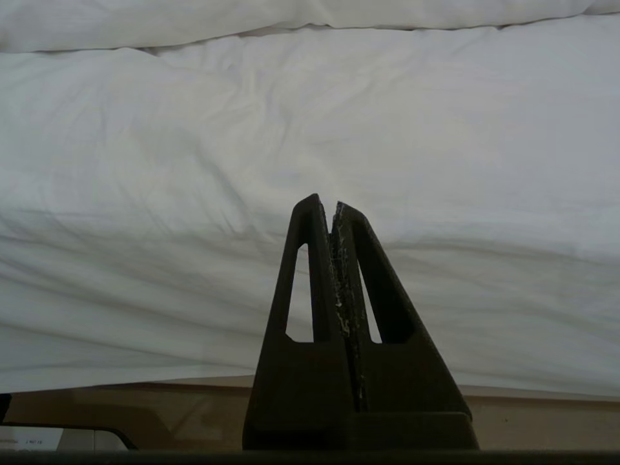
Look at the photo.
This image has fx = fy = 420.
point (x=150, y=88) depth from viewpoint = 34.2 centimeters
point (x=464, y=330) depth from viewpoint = 36.1 centimeters
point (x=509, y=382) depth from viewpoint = 41.6 centimeters
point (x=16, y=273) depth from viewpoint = 33.8 centimeters
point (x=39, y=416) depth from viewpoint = 70.9 centimeters
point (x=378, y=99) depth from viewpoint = 34.0 centimeters
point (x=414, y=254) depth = 31.6 centimeters
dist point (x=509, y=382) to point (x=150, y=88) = 43.4 centimeters
